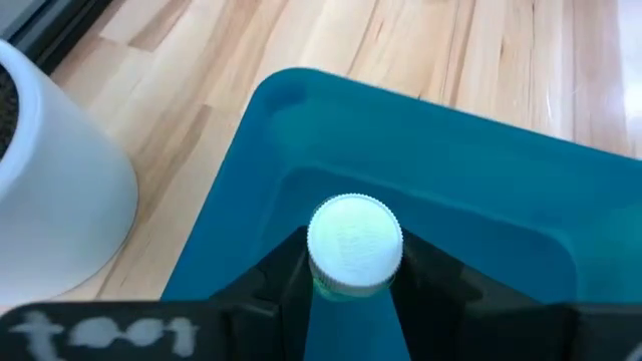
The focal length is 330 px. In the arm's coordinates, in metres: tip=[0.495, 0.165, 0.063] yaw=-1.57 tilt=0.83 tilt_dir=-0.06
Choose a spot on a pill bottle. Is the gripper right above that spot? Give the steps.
Pill bottle: at (353, 246)
Spot straight below the gripper: (353, 240)
Gap right in the image ≈ -0.003 m
Gap up in the image ≈ -0.009 m
Image right, in the arm's axes = (cos(yaw), sin(yaw)) = (cos(-1.57), sin(-1.57)) = (0.001, -1.000)
Image up, in the arm's axes = (-sin(yaw), cos(yaw)) = (1.000, 0.001)
Move = gap right * image right + gap up * image up = -0.003 * (0.001, -1.000) + (-0.009) * (1.000, 0.001) = (-0.009, 0.003) m
New position = tip + move = (0.495, 0.165) + (-0.009, 0.003) = (0.486, 0.168) m
Length of the move = sqrt((-0.009)^2 + 0.003^2) = 0.009 m
Lined up (within 0.02 m)? 0.009 < 0.02, so yes
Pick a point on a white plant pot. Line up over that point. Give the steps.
White plant pot: at (55, 202)
Spot straight below the gripper: (353, 240)
Gap right in the image ≈ -0.109 m
Gap up in the image ≈ 0.016 m
Image right, in the arm's axes = (cos(yaw), sin(yaw)) = (cos(-1.57), sin(-1.57)) = (0.001, -1.000)
Image up, in the arm's axes = (-sin(yaw), cos(yaw)) = (1.000, 0.001)
Move = gap right * image right + gap up * image up = -0.109 * (0.001, -1.000) + 0.016 * (1.000, 0.001) = (0.016, 0.109) m
New position = tip + move = (0.495, 0.165) + (0.016, 0.109) = (0.511, 0.274) m
Length of the move = sqrt(0.016^2 + 0.109^2) = 0.110 m
Lined up to begin with (within 0.02 m)? 0.110 >= 0.02, so no
